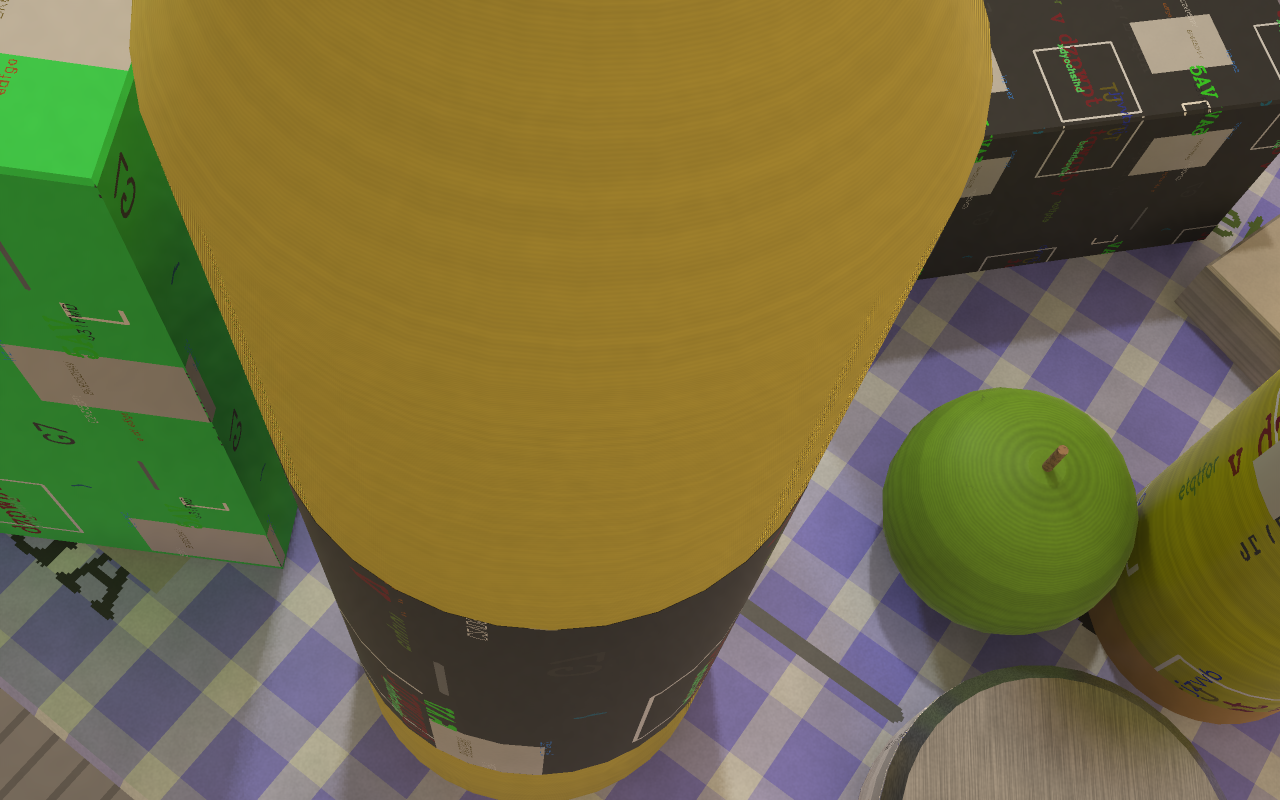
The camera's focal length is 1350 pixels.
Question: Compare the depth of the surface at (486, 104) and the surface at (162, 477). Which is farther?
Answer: the surface at (162, 477)

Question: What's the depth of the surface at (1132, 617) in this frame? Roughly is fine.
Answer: 340 millimetres

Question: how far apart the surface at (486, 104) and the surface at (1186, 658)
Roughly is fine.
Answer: 280 millimetres

